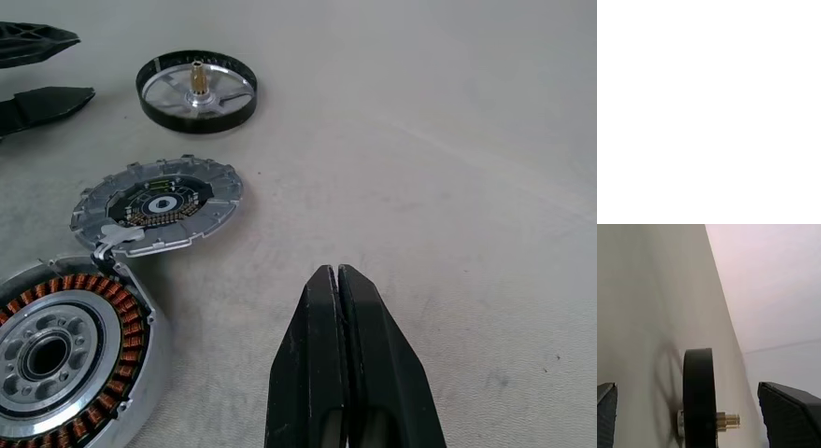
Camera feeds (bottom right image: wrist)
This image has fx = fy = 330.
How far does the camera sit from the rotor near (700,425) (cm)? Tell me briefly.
15.1 cm, roughly.
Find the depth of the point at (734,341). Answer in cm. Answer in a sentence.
The depth is 62.7 cm.
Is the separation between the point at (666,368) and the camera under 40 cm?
yes
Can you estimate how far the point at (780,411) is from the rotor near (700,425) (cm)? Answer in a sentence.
It's about 6.9 cm.
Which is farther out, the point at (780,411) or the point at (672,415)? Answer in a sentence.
I think the point at (672,415).
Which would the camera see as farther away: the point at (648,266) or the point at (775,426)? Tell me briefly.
the point at (648,266)
